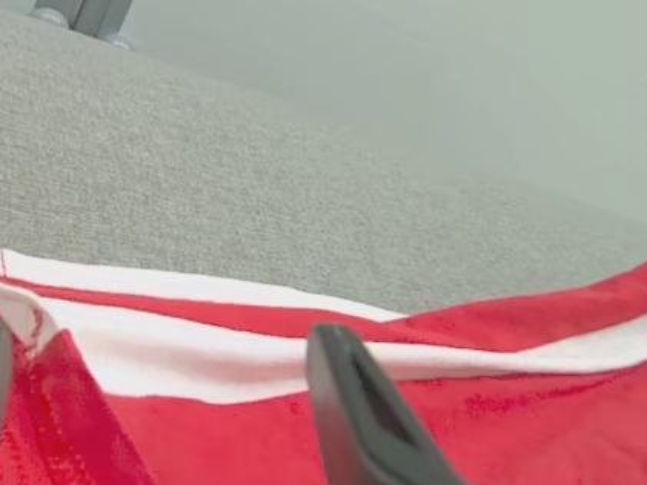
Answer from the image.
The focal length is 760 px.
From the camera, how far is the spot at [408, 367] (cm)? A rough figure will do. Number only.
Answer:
25
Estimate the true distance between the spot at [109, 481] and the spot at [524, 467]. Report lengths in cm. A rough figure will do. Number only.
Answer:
15
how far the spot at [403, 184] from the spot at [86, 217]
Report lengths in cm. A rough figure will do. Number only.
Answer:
20
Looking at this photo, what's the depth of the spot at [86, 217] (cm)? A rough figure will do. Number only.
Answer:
23
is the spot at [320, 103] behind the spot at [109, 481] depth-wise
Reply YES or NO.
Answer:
YES
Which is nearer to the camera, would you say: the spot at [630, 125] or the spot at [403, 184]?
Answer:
spot at [403, 184]
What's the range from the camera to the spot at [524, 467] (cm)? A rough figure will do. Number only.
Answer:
26
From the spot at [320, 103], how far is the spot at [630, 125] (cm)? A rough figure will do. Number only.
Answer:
39
